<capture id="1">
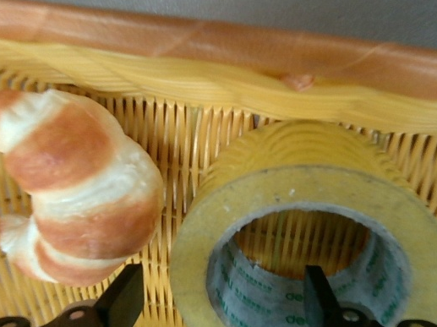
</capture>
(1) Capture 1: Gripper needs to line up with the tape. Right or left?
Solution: right
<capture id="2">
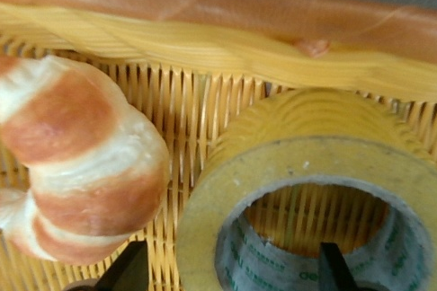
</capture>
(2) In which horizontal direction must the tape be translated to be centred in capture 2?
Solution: left
